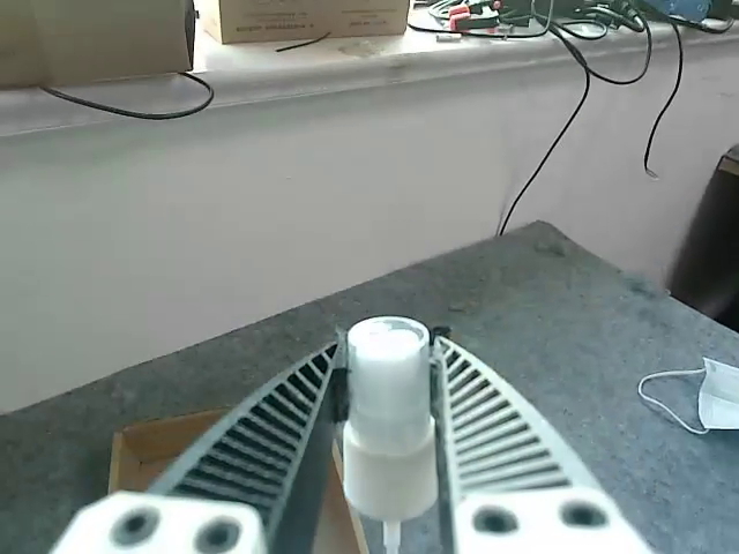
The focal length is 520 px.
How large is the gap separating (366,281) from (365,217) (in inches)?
3.54

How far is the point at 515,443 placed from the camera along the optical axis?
3.63 inches

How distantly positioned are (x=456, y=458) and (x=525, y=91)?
60.1cm

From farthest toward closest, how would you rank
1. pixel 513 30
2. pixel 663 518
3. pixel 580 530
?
pixel 513 30 > pixel 663 518 > pixel 580 530

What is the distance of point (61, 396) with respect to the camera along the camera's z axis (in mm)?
462

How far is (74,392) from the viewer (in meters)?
0.47

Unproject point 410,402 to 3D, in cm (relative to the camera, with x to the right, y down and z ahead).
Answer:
(1.0, 3.1, 12.7)

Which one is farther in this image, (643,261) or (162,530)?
(643,261)

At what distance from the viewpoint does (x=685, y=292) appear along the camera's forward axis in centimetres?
114.8

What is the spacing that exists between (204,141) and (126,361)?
0.22 metres

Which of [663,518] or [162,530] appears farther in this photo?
[663,518]

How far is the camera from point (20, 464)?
0.41 meters

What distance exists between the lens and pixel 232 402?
0.47 m

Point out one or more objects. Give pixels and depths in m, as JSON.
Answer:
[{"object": "face mask", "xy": [695, 398], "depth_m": 0.505}]

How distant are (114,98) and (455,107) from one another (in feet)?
1.14

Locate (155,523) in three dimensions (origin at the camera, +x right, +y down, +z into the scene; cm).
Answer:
(-3.0, 3.5, 7.5)

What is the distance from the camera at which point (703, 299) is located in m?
1.13

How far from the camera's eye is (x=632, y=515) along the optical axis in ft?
1.32
